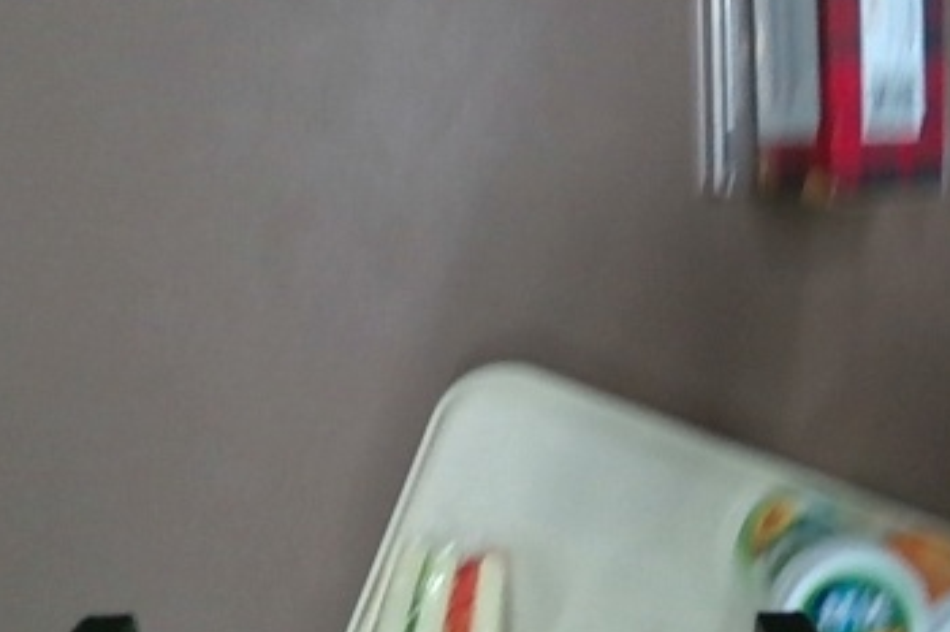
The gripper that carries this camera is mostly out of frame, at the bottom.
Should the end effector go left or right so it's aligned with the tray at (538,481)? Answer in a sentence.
In the photo, the tray at (538,481) is found to the right of the gripper.
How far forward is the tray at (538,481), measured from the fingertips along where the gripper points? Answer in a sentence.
Moving straight along its axis, the tool tip reaches the level of the tray at (538,481) after 30 cm.
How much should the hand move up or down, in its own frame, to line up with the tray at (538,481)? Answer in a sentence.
In gripper coordinates, the vertical correction needed to align with the tray at (538,481) is 8 cm down.
